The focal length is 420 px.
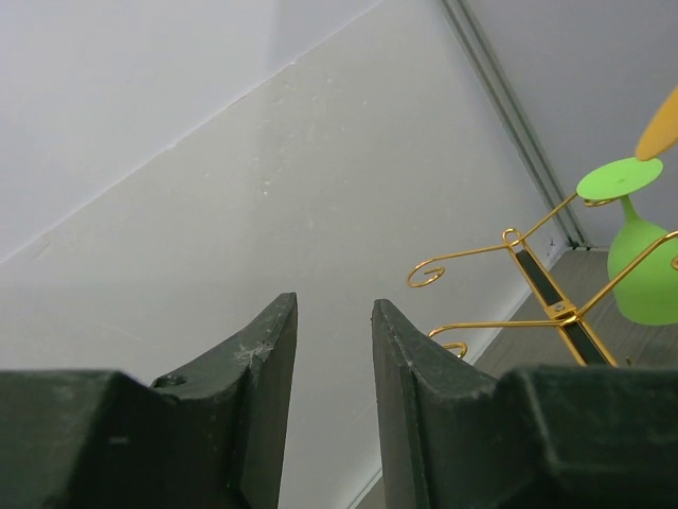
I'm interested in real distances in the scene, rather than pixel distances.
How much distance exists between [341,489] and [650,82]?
29.84 inches

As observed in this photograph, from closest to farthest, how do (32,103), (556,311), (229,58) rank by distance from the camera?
(556,311) → (32,103) → (229,58)

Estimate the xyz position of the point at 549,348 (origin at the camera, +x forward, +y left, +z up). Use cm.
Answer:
(65.4, -33.3, -14.5)

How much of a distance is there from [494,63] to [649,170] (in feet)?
1.350

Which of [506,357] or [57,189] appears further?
[506,357]

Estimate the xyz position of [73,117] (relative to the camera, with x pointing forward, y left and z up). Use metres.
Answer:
(0.491, 0.318, 0.167)

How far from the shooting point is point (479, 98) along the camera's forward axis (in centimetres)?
74.3

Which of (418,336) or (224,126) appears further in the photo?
(224,126)

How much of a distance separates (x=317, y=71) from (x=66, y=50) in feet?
1.044

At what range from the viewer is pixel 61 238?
0.492 m

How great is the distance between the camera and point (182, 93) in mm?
539

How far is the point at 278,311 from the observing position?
4.88 inches

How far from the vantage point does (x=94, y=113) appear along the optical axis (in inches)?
19.68

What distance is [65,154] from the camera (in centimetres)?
48.9

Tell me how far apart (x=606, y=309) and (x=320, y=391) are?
1.529 feet

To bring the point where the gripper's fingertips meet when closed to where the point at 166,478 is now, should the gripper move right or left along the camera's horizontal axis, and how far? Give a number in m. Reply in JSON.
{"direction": "left", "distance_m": 0.018}

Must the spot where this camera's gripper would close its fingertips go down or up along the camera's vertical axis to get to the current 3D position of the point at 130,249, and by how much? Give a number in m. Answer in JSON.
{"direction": "up", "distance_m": 0.026}

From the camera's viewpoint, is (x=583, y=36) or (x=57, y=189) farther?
(x=583, y=36)

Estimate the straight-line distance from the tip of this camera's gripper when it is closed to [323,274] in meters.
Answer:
0.486

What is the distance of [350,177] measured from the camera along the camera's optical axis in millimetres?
645

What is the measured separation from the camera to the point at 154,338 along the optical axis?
0.540 meters

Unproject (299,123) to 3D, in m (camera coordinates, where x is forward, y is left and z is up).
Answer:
(0.606, 0.059, 0.194)

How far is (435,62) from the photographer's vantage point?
700 millimetres

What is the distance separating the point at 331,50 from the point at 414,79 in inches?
5.99

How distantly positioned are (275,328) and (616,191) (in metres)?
0.417

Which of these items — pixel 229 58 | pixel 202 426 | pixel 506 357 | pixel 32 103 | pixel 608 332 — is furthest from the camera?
pixel 506 357

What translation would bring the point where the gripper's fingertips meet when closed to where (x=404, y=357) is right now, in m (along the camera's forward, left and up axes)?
(-0.060, -0.016, -0.005)
